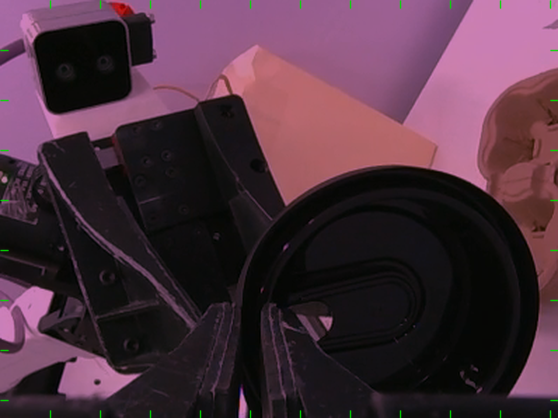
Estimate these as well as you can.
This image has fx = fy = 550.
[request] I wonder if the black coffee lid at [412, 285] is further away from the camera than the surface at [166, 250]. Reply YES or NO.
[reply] NO
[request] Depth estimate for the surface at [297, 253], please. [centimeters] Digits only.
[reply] 15.4
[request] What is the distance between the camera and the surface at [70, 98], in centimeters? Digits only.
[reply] 25.4
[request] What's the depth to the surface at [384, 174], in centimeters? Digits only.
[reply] 14.8
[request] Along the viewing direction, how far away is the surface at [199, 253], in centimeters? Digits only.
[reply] 24.8
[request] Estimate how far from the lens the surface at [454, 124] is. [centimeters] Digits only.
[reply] 71.6
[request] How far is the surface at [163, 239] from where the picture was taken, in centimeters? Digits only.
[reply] 24.5
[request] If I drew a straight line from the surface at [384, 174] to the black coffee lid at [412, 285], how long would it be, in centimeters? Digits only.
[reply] 4.0
